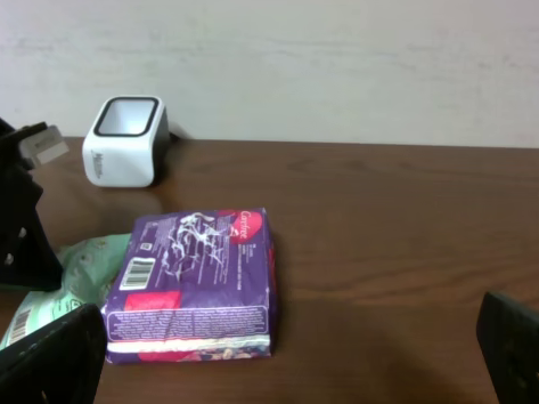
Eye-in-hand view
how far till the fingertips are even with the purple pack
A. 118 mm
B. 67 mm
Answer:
A. 118 mm
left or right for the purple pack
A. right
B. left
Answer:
B. left
